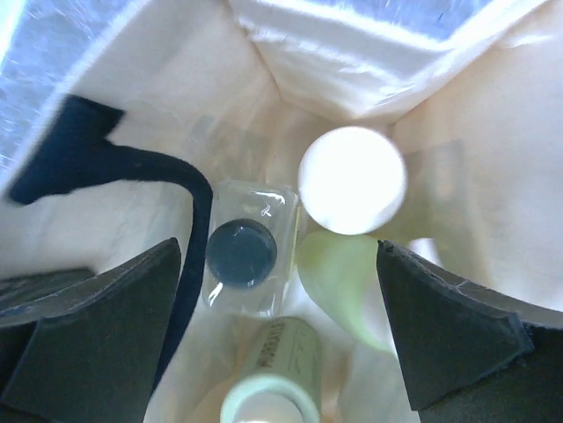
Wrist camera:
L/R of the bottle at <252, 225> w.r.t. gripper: left
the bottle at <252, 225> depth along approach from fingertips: 2.2 centimeters
